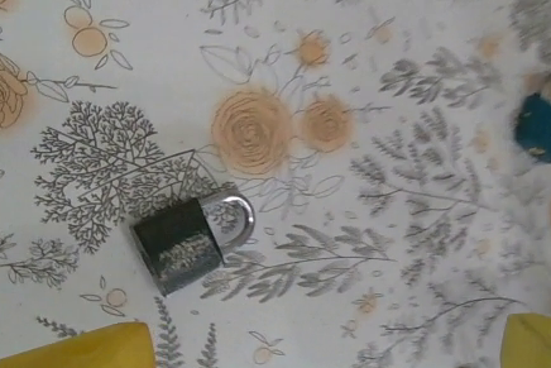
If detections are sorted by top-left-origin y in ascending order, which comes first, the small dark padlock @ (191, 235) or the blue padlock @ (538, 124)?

the blue padlock

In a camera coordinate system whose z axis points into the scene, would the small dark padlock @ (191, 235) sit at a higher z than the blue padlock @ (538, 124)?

no

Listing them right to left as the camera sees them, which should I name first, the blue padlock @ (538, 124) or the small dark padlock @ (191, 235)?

the blue padlock

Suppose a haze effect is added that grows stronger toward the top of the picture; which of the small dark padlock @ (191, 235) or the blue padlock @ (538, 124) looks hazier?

the blue padlock

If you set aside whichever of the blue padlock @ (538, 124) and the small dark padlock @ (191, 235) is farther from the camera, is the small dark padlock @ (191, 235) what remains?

yes

